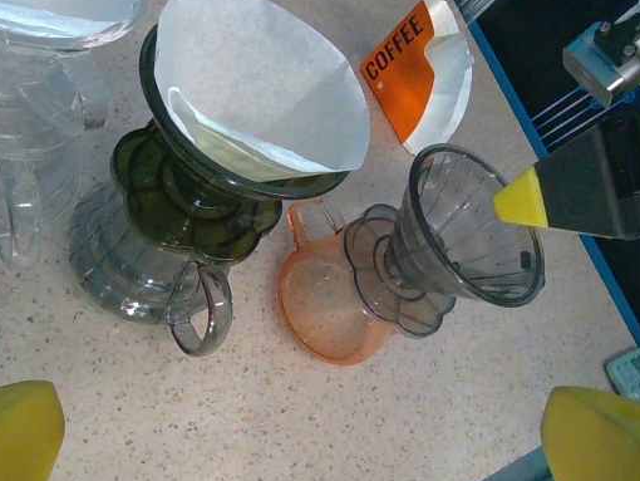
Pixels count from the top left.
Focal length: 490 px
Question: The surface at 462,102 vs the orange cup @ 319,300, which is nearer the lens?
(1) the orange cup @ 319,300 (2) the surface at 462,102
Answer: 1

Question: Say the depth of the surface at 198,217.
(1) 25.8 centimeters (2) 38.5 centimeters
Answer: 1

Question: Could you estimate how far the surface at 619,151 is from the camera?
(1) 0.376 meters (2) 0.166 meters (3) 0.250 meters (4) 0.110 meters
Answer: 3

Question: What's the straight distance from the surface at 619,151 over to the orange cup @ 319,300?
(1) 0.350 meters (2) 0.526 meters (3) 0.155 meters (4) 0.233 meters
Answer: 4

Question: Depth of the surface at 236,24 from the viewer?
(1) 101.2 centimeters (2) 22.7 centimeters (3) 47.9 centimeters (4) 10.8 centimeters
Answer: 2

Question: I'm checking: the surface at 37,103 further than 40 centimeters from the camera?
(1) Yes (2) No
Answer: 2

